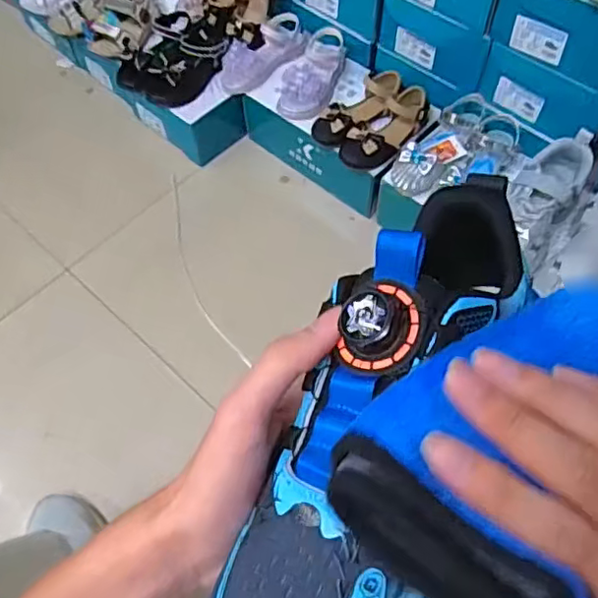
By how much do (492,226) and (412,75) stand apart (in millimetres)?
882

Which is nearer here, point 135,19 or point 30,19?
point 135,19

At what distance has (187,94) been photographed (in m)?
1.124

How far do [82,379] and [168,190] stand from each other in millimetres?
386

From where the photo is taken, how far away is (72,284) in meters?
1.065

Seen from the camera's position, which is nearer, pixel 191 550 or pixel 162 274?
pixel 191 550

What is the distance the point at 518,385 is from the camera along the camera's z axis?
0.682 feet

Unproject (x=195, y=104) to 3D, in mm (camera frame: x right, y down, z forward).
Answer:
(-196, -367, 1135)

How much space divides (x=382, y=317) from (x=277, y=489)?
83 millimetres

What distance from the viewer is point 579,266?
84.7 cm

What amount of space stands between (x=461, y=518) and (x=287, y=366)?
96mm

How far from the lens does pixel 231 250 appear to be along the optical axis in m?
1.088

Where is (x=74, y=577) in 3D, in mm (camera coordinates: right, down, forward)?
(-93, 115, 249)

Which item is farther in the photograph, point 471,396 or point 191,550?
point 191,550

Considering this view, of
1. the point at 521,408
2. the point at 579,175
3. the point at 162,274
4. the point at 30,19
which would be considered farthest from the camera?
the point at 30,19

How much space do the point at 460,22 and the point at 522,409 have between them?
35.56 inches

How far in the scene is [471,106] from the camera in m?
1.014

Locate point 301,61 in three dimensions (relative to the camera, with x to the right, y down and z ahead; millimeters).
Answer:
(5, -447, 1131)

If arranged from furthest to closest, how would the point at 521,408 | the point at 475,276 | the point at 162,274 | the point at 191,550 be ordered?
the point at 162,274
the point at 475,276
the point at 191,550
the point at 521,408

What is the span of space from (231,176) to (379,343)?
973 millimetres

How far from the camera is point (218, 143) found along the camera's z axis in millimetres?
1191

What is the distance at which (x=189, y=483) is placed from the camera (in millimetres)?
254

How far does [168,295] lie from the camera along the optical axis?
105.6 centimetres
